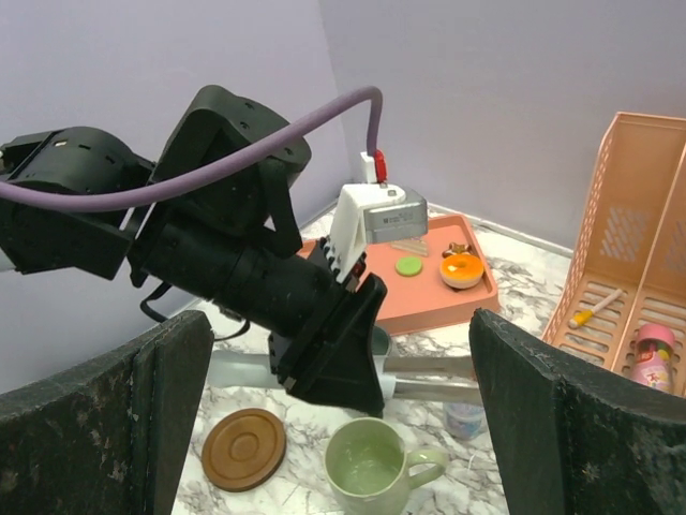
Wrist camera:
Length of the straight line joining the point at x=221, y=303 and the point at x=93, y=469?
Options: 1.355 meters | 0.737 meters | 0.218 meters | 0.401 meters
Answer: 0.218 meters
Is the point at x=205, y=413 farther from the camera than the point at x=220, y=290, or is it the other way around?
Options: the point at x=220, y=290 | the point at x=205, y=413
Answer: the point at x=205, y=413
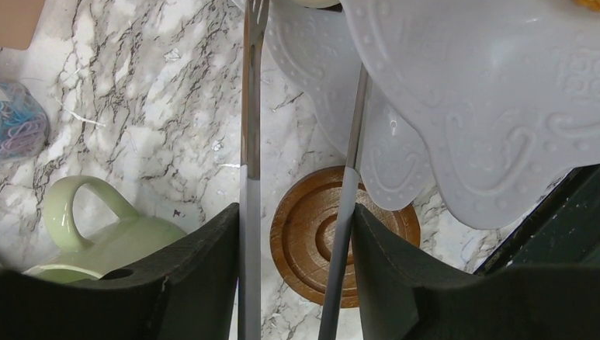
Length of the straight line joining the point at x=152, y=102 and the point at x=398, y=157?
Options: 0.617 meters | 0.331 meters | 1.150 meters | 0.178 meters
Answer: 0.178 meters
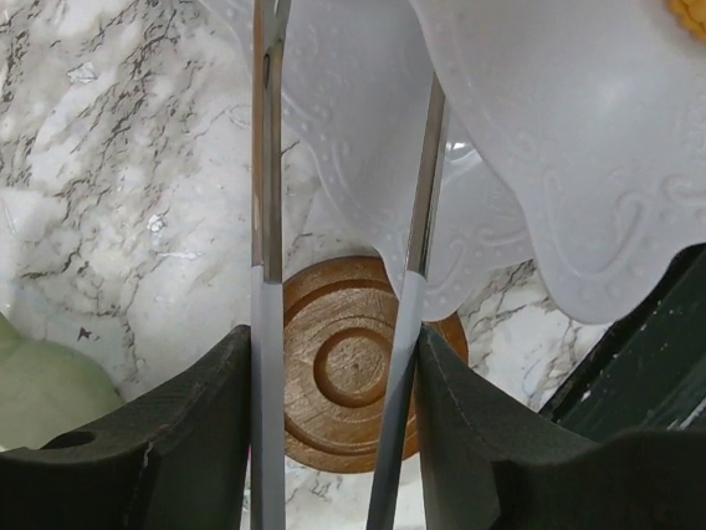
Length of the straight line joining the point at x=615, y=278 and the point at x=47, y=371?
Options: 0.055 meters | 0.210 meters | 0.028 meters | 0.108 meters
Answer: 0.210 meters
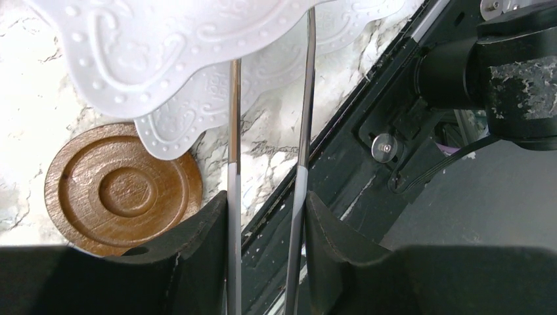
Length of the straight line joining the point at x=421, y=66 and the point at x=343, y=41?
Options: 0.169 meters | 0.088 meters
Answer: 0.088 meters
